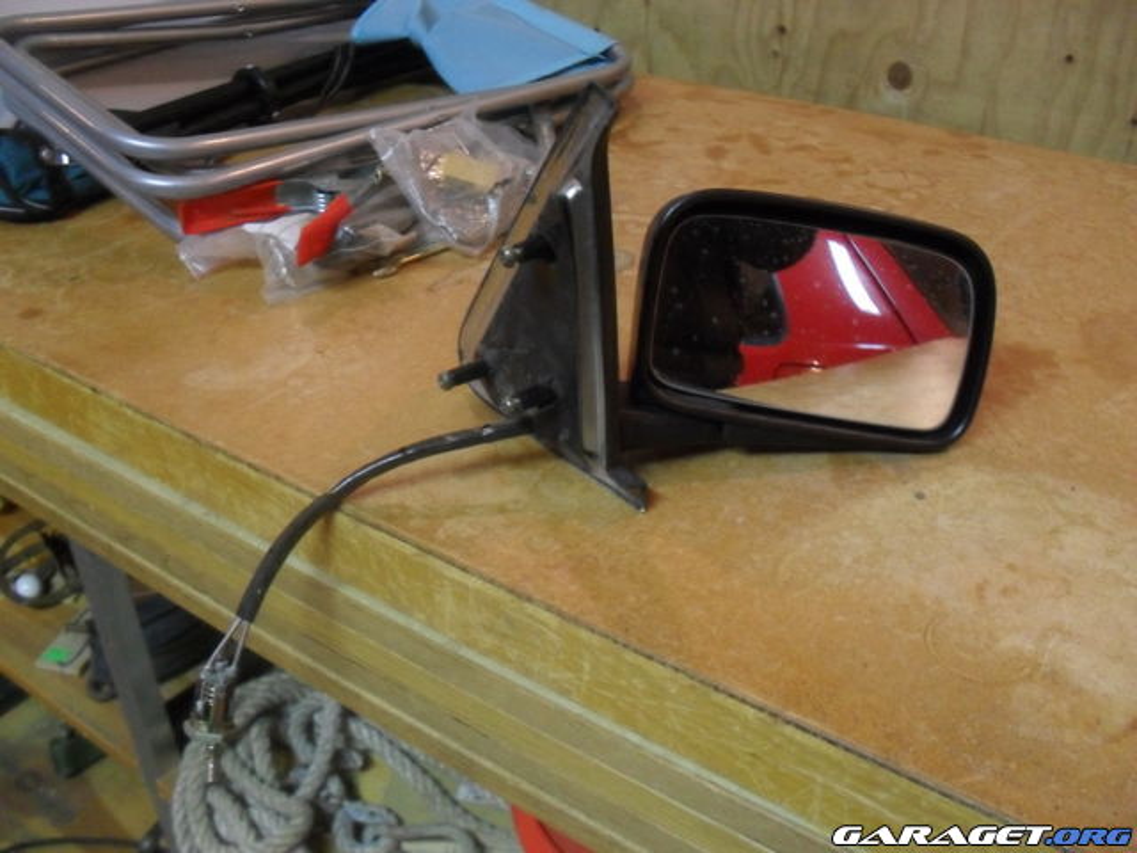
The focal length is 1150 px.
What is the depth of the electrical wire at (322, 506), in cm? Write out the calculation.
Edge pixels: (514, 417), (198, 740)
True size ≈ 24.0 cm
Size in the image = √((514 − 198)² + (740 − 417)²) = 452 px
Distance = focal length × true size / size in the image = 1150 × 24.0 / 452 = 61.1 cm
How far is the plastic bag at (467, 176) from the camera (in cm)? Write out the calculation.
Edge pixels: (376, 154), (543, 154)
True size ≈ 13.2 cm
Size in the image = 543 − 376 = 167 px
Distance = focal length × true size / size in the image = 1150 × 13.2 / 167 = 90.9 cm
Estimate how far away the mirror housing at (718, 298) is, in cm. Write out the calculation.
Edge pixels: (503, 239), (971, 426)
True size ≈ 25.6 cm
Size in the image = √((971 − 503)² + (426 − 239)²) = 504 px
Distance = focal length × true size / size in the image = 1150 × 25.6 / 504 = 58.4 cm
